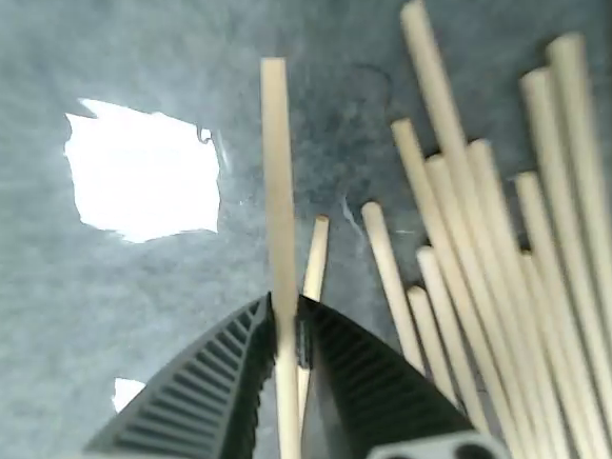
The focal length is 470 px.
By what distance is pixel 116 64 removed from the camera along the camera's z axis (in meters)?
0.119

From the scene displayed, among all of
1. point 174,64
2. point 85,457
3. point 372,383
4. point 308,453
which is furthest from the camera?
point 308,453

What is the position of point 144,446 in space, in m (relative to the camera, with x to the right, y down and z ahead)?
(-0.027, 0.036, 0.079)

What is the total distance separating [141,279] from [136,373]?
44 mm

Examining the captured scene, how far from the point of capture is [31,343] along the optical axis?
169 millimetres

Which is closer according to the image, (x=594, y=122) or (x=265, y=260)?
(x=594, y=122)

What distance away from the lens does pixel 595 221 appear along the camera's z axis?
136mm

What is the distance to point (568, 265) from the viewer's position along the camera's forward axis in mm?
145

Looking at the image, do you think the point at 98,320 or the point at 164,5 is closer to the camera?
the point at 164,5

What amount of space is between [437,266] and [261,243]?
2.14 inches

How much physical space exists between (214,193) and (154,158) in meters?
0.019

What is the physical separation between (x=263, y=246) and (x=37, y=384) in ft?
0.349

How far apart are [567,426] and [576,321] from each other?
57 mm

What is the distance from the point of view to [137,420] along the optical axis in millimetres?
85

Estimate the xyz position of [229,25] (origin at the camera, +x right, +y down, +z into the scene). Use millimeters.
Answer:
(-18, -48, 114)

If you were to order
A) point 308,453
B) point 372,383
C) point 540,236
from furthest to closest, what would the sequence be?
1. point 308,453
2. point 540,236
3. point 372,383

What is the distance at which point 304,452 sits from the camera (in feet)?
0.626

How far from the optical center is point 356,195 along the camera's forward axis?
13.8 centimetres

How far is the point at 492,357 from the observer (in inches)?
6.53

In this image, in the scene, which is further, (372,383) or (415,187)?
(415,187)

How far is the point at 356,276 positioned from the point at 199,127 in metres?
0.067

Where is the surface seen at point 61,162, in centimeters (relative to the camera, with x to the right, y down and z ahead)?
(-6.7, -1.8, 13.3)

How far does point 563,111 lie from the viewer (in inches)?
4.86
